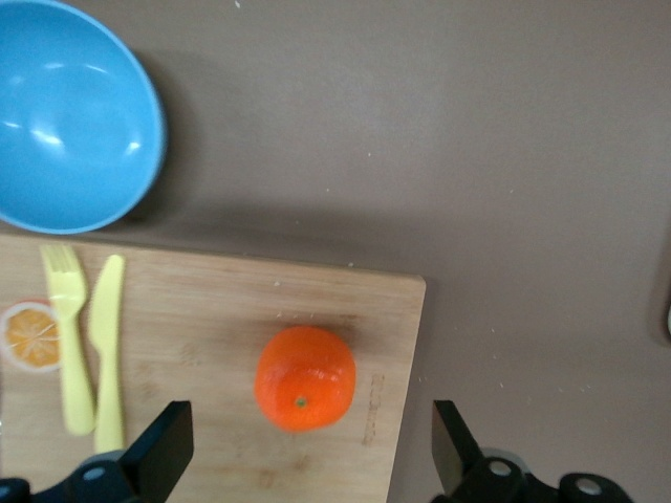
[request] Would tapping the wooden cutting board at (201, 313) from the right move it closer to the middle of the image?
[reply] No
[request] Which half of a mirrored copy of this photo contains the part of the wooden cutting board at (201, 313), left or right?
[reply] Right
